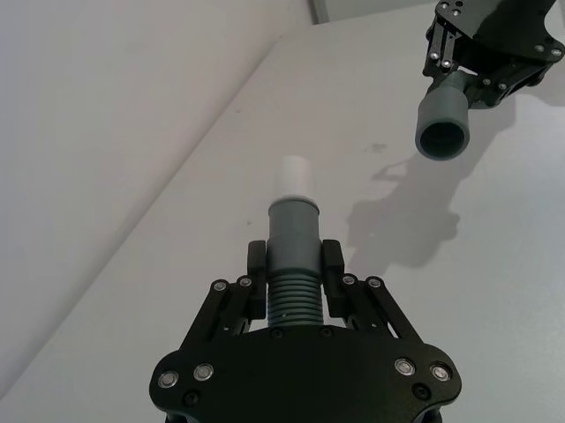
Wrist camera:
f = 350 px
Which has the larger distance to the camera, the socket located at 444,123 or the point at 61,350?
point at 61,350
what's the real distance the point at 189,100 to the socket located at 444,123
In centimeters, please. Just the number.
49
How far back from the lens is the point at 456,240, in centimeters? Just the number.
32
